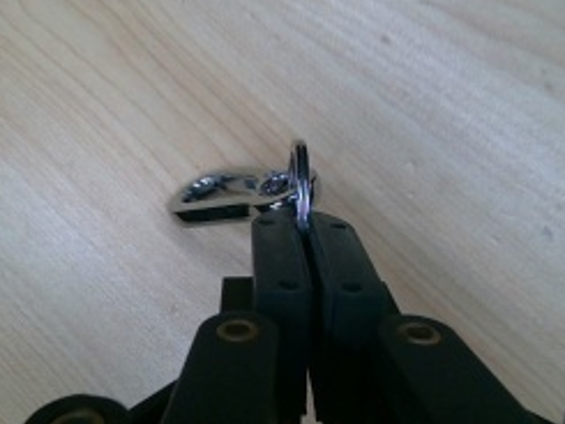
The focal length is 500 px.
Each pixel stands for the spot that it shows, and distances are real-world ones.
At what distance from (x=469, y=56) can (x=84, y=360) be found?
0.477 feet

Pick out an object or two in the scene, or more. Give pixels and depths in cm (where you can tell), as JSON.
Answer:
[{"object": "desk", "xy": [517, 132], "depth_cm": 14.5}, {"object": "small silver key ring", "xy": [300, 176]}]

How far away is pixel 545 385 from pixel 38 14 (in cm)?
19.0

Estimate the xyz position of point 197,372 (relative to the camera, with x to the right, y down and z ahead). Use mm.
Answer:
(-11, 21, 64)

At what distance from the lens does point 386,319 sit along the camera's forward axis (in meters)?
0.078

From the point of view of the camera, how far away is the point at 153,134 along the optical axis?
15.4cm

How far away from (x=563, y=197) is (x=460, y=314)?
0.142ft

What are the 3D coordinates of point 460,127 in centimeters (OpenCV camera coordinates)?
(5.0, -2.4, 14.7)

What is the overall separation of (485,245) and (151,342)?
0.330 ft

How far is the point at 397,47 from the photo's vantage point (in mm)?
151

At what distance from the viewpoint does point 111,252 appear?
5.95 inches

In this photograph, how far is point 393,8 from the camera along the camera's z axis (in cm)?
15.2

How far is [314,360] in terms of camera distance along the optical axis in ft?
0.276

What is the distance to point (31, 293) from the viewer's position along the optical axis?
5.98 inches

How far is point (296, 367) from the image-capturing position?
8.0cm
